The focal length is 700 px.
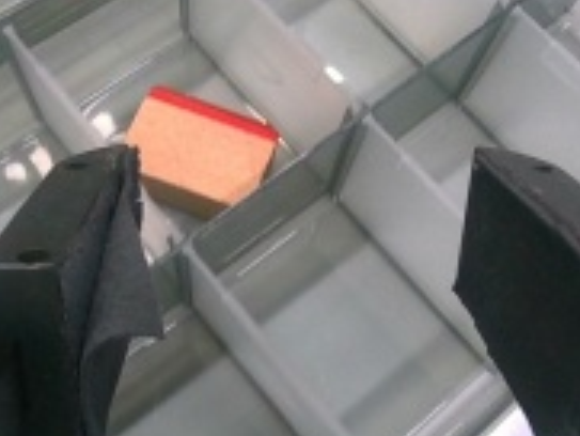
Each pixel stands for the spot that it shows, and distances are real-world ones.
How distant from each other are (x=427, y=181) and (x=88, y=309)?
0.275 ft

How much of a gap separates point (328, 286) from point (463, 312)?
3.4 centimetres

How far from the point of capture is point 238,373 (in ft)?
0.55

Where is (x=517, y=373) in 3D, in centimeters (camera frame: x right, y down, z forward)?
(3.2, 2.2, 9.8)

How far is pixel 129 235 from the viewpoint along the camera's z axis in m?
0.10

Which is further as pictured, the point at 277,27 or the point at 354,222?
the point at 354,222

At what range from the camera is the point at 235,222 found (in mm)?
149

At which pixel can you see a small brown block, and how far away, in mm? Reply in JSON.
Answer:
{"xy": [206, 152], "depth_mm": 171}

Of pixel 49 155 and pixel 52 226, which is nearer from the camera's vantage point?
pixel 52 226

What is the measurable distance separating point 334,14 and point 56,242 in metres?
0.15

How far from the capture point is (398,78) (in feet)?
0.67

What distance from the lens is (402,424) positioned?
16.8cm

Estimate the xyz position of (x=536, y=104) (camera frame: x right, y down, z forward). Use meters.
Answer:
(0.062, -0.029, 0.179)

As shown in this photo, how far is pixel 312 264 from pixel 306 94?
4.3 cm

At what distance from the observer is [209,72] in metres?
0.20

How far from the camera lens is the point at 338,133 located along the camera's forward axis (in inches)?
5.91

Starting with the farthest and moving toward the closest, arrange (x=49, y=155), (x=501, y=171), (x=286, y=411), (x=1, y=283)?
(x=49, y=155) > (x=286, y=411) > (x=501, y=171) > (x=1, y=283)

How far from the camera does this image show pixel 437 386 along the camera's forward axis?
173 millimetres
